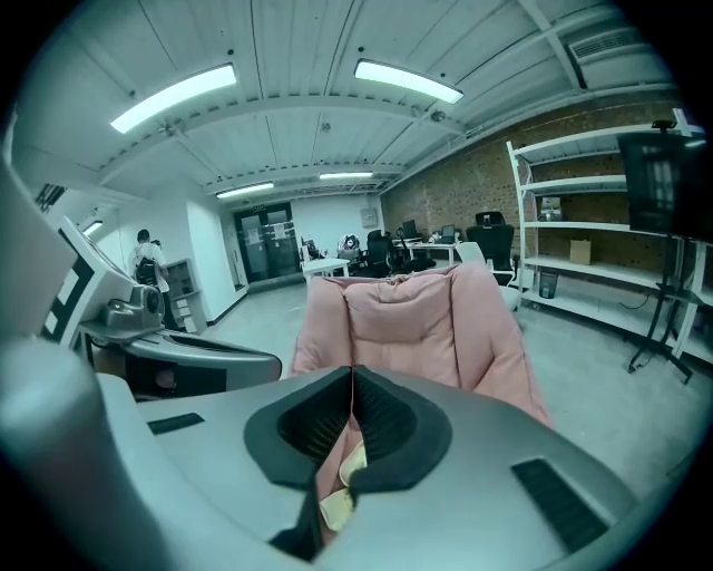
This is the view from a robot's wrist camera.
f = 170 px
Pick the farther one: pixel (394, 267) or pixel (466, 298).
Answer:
pixel (394, 267)
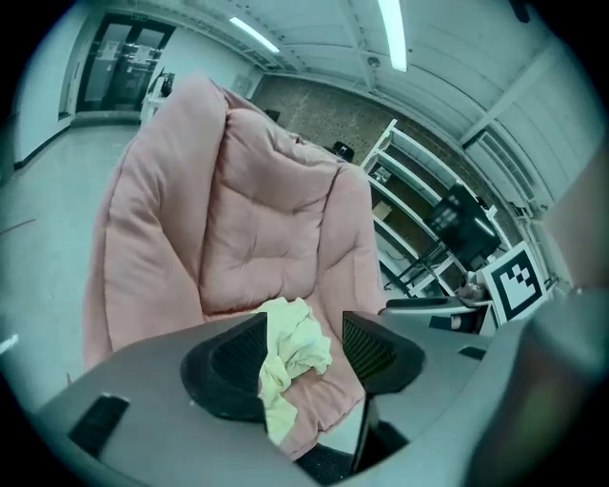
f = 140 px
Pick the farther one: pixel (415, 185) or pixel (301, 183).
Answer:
pixel (415, 185)
